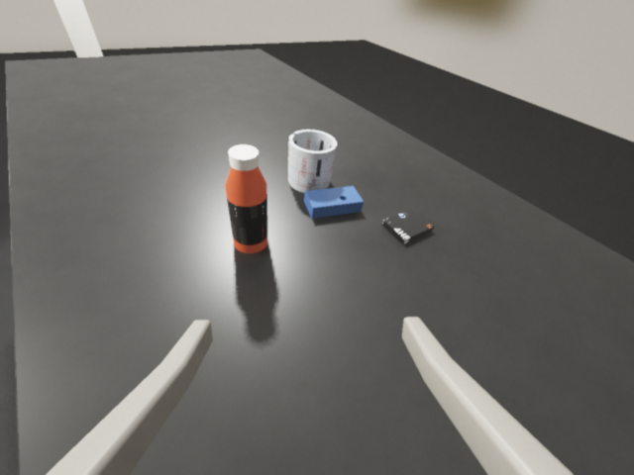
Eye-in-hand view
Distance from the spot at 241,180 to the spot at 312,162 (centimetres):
16.3cm
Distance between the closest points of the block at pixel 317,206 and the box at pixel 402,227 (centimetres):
4.0cm
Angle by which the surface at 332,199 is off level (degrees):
0°
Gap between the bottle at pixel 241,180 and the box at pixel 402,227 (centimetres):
17.7cm
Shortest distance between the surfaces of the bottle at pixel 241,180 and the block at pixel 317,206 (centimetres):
7.7cm
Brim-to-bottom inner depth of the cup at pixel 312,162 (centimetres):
7.1cm
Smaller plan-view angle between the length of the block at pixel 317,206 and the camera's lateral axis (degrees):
18°
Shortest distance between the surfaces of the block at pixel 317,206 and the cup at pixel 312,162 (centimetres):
1.6cm
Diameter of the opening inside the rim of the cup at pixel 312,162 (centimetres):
6.6cm
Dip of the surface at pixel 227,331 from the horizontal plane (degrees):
0°
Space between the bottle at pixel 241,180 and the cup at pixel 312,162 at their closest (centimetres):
11.1cm
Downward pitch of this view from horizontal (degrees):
45°
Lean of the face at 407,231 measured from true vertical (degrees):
90°
